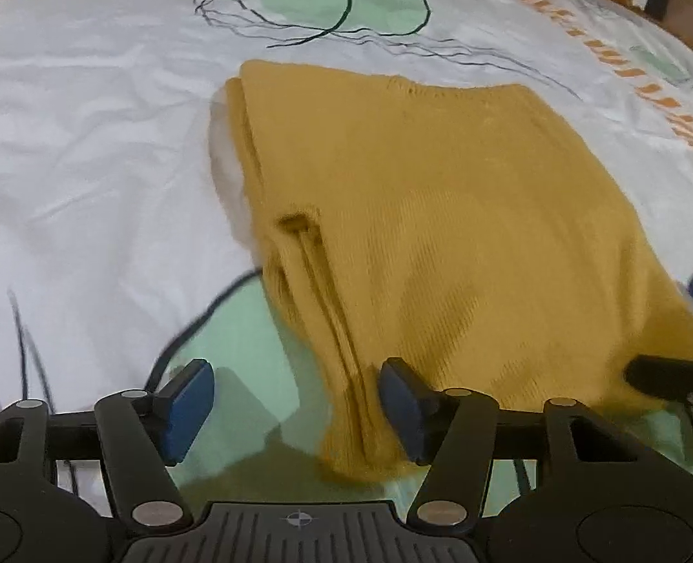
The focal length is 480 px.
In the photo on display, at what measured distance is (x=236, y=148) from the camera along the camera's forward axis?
23.9 cm

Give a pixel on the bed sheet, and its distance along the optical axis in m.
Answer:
(13,141), 0.217 m

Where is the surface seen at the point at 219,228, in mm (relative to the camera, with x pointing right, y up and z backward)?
(-56, 23, -206)

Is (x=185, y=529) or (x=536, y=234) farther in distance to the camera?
(x=536, y=234)

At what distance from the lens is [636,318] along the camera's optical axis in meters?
0.198

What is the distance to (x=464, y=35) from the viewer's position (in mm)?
463

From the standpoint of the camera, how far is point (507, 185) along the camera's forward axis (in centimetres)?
23.1

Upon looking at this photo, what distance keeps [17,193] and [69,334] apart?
0.308ft

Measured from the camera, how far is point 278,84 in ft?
0.832

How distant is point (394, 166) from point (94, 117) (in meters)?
0.179

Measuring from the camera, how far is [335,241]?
0.182 metres

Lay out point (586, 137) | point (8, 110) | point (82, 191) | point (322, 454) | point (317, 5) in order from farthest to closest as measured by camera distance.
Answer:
point (317, 5)
point (586, 137)
point (8, 110)
point (82, 191)
point (322, 454)

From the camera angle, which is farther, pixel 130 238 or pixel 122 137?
pixel 122 137

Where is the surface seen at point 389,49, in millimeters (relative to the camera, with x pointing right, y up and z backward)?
(43, 213, -408)

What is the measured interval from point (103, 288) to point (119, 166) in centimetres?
8.4

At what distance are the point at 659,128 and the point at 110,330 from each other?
1.811 feet

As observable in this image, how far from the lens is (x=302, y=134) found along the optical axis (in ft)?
0.753

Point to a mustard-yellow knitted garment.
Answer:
[440,217]

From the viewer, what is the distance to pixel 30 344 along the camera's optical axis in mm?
147
